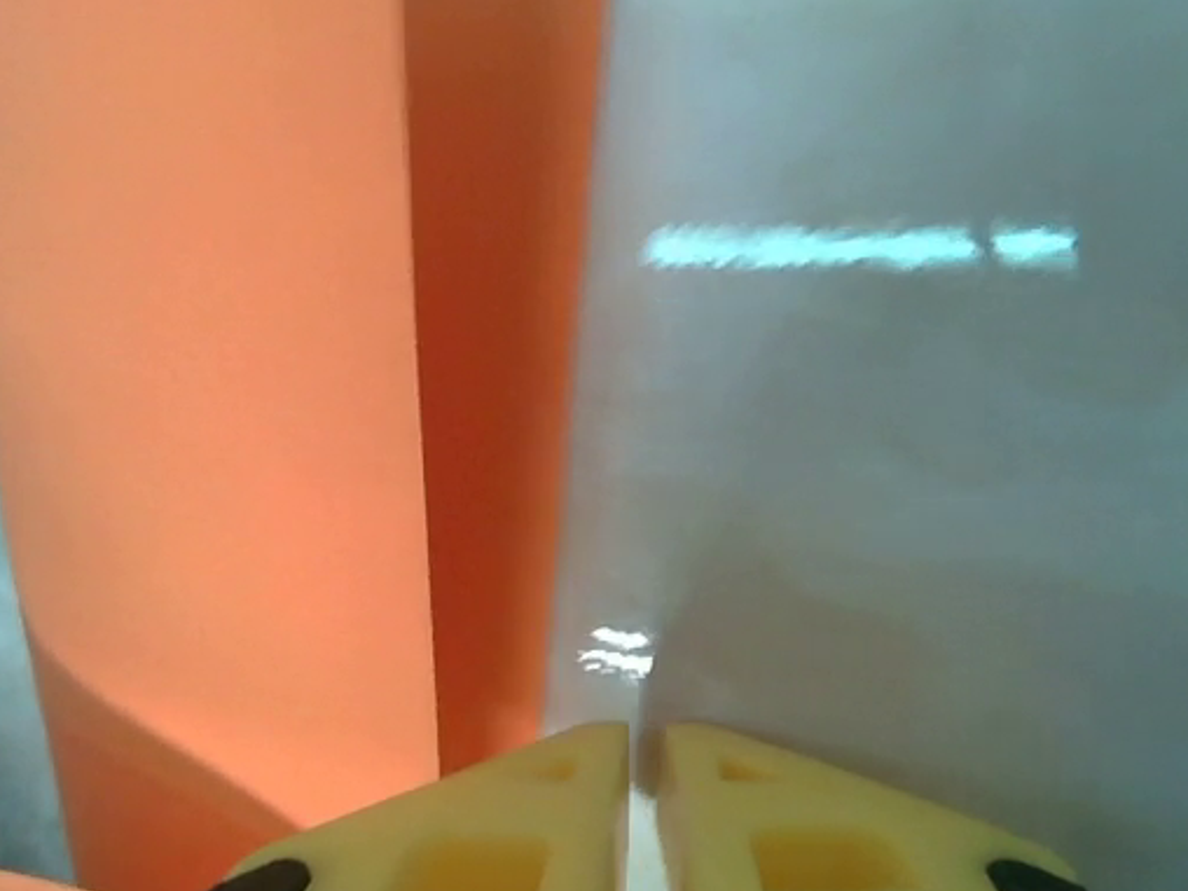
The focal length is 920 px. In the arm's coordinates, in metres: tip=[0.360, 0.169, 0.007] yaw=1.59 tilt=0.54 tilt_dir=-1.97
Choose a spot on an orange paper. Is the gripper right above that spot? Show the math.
Orange paper: pixel (167, 92)
Where the gripper would land: (654, 764)
Offset right in the picture ≈ -0.056 m
Offset up in the picture ≈ 0.068 m
Picture right, in the arm's axes = (cos(yaw), sin(yaw)) = (cos(1.59), sin(1.59)) = (-0.019, 1.000)
Picture up, in the arm's axes = (-sin(yaw), cos(yaw)) = (-1.000, -0.019)
Move = offset right · picture right + offset up · picture up = -0.056 · (-0.019, 1.000) + 0.068 · (-1.000, -0.019) = (-0.067, -0.057) m
Target = tip + move = (0.360, 0.169) + (-0.067, -0.057) = (0.293, 0.112) m
Length of the move = √((-0.067)² + (-0.057)²) = 0.088 m
Lined up (within 0.02 m)? 0.088 ≥ 0.02, so no
